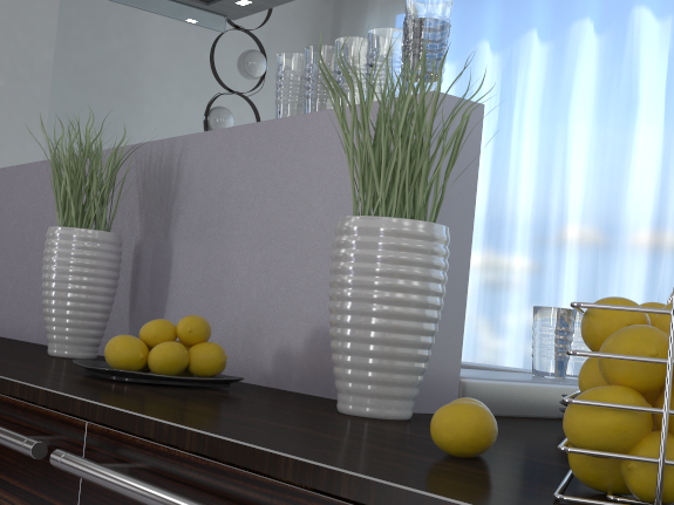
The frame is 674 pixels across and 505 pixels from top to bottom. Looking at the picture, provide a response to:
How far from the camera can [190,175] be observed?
195cm

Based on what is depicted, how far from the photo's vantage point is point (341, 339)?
1286 millimetres

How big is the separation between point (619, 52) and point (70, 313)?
11.8ft

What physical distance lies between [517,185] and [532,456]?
14.4 feet

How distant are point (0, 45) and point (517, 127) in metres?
2.54

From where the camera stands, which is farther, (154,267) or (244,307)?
(154,267)

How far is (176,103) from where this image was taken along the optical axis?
6.05 meters

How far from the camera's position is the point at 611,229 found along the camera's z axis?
4810 mm

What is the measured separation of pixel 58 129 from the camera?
560 centimetres

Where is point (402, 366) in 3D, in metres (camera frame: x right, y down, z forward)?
(0.08, 0.14, 1.27)

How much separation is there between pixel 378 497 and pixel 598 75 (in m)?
4.44

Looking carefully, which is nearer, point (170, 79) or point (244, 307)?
point (244, 307)

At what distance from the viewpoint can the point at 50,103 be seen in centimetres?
557

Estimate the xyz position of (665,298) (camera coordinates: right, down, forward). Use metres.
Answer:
(1.41, 0.20, 4.55)

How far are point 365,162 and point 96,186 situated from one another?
83 centimetres

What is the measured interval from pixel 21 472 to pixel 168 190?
857 mm

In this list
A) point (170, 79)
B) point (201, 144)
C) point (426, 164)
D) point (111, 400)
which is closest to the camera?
point (111, 400)

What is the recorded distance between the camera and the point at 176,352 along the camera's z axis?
1479 mm

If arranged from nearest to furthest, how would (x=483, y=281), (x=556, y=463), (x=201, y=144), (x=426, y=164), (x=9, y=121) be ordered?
1. (x=556, y=463)
2. (x=426, y=164)
3. (x=201, y=144)
4. (x=9, y=121)
5. (x=483, y=281)

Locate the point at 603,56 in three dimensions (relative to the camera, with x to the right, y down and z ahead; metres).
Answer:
(1.22, -0.90, 4.92)

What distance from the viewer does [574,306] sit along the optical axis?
0.74 metres

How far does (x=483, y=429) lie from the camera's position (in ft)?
3.01

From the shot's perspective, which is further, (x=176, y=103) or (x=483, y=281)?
(x=176, y=103)
